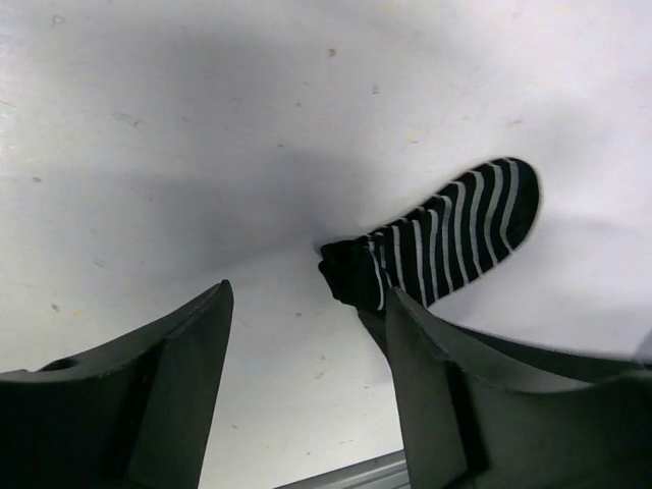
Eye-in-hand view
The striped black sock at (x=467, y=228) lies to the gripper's right.
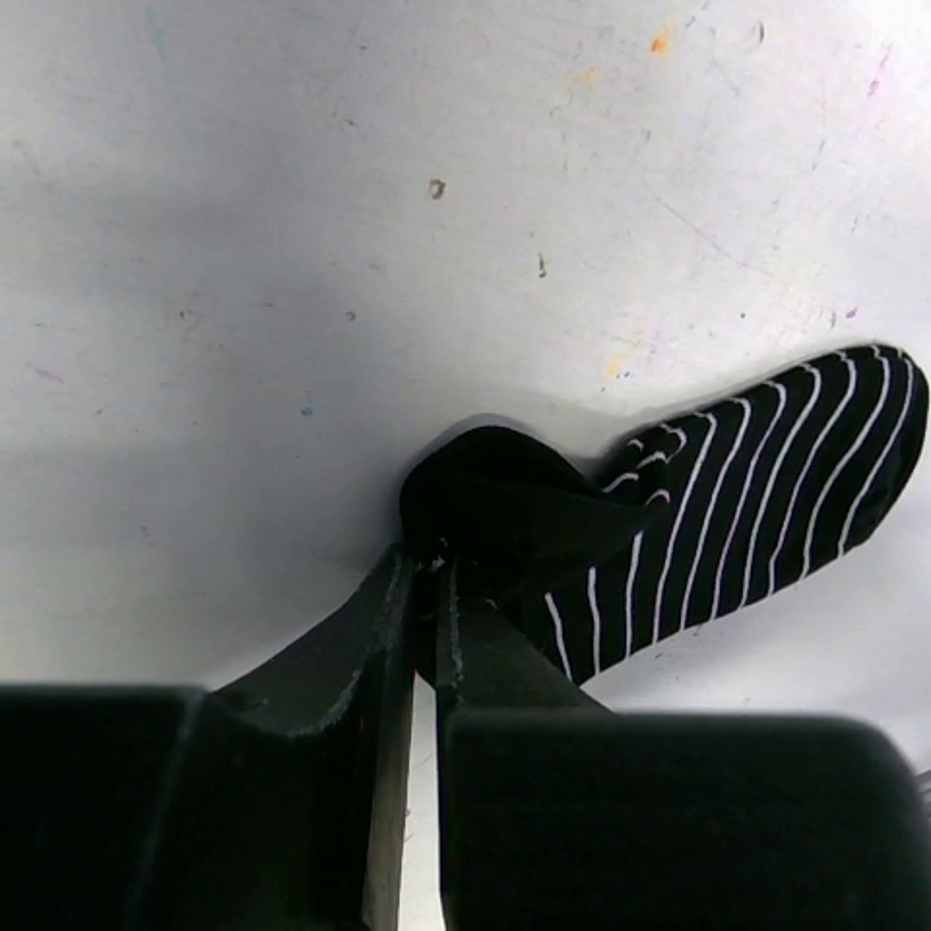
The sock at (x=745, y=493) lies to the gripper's right.
